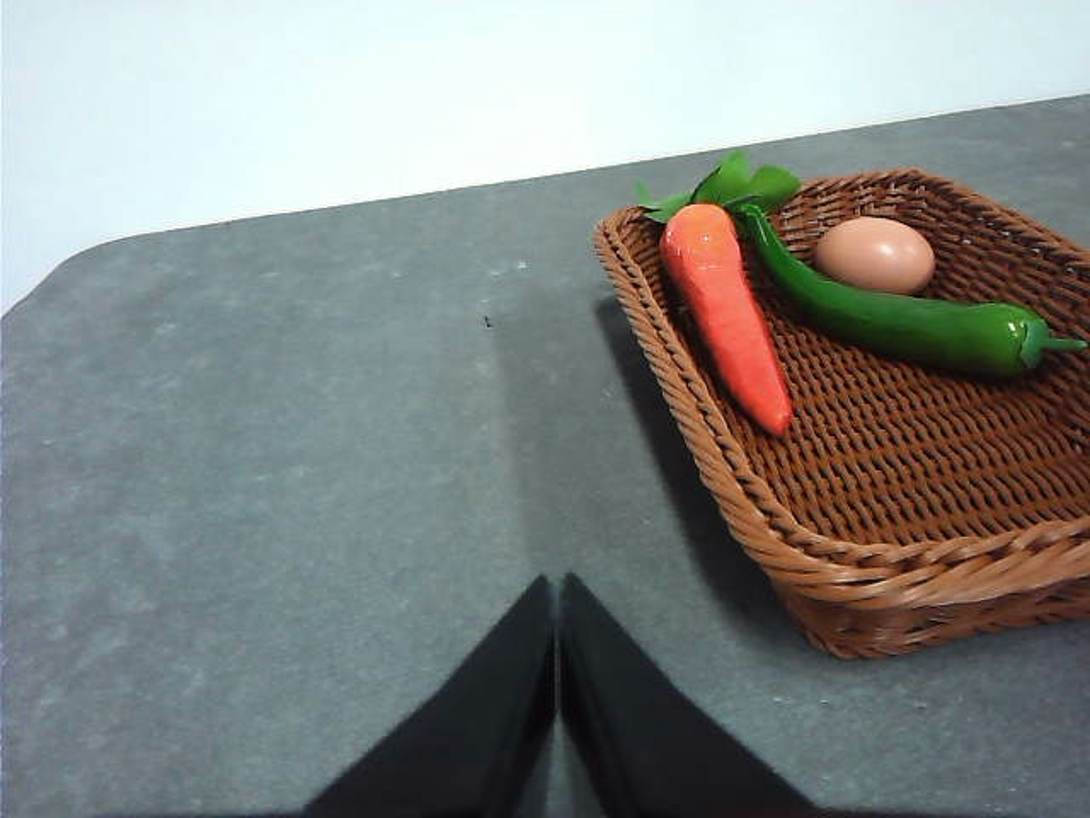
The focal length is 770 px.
How wide should I open the fingers to get around the carrot near (731, 311) in millimetres? Leave out the unit.
Answer:
28
Which object lies further away from the lens, the basket near (886, 564) or the green pepper near (886, 317)?
Answer:
green pepper
The carrot near (731, 311) is how far from the basket near (886, 564) in millimetres? Leave out the unit.
Answer:
182
what is distance of the tan egg near (872, 254) to the camera
(in millimetres) Leave out the unit.
Answer:
394
